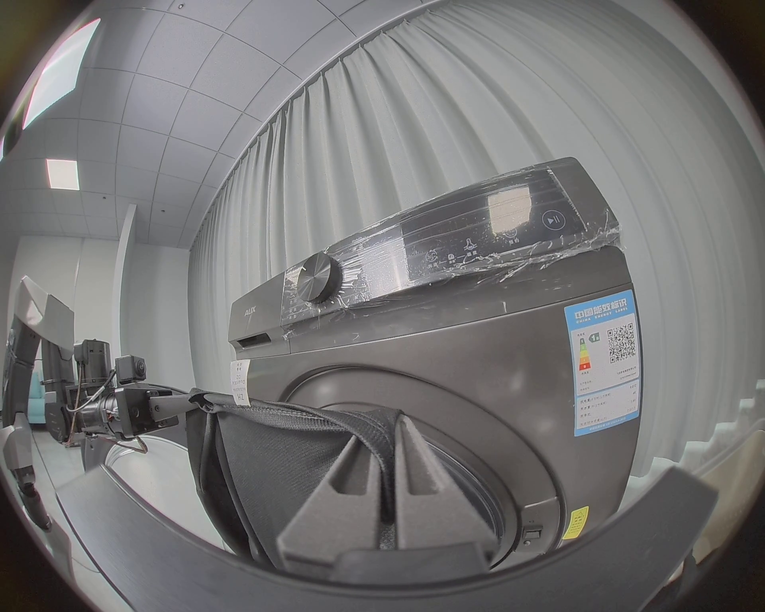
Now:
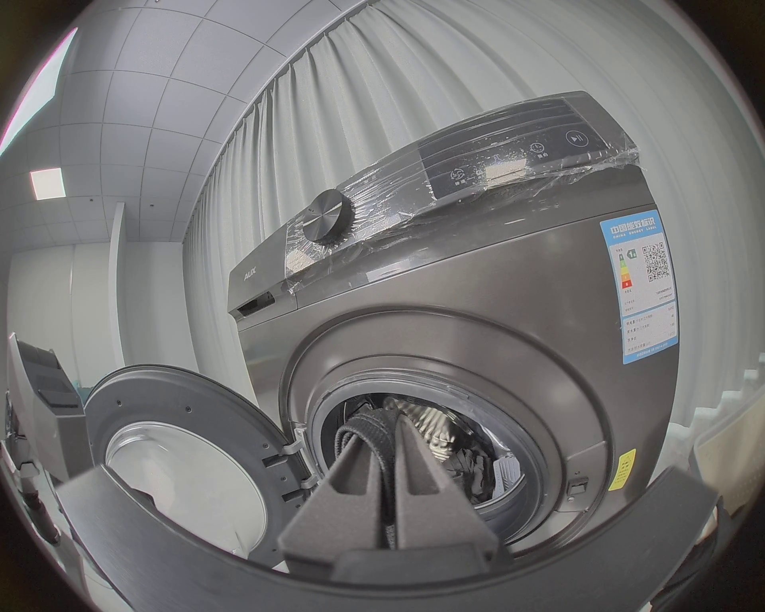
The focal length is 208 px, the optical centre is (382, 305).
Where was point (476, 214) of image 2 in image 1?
[445, 295]
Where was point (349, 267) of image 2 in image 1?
[334, 326]
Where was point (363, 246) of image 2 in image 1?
[346, 312]
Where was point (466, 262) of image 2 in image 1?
[433, 338]
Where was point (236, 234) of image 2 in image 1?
[242, 251]
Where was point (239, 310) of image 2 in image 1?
[239, 342]
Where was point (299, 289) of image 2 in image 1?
[292, 336]
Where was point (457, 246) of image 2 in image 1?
[426, 323]
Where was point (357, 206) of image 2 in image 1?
[345, 272]
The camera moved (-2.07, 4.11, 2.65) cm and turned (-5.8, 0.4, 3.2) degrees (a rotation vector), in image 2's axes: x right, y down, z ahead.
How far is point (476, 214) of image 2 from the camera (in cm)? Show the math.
In image 1: (445, 295)
Lens distortion: too large to triangulate
Depth ≈ 14.1 cm
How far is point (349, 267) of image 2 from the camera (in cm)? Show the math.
In image 1: (334, 326)
Lens distortion: small
With the camera's turn undone = (334, 326) rotated by (5.8, -0.4, -3.2) degrees = (333, 308)
Parallax in y = 308 - 267 = 41 px
Pixels from centre = 308 - 305 = 3 px
Depth = (focal length · move down - pixels from centre · move ahead) / parallax = (208 · 4.11 - 3 · 2.65) / 41 = (854.88 - 7.95) / 41 = 846.93 / 41 = 20.7 cm
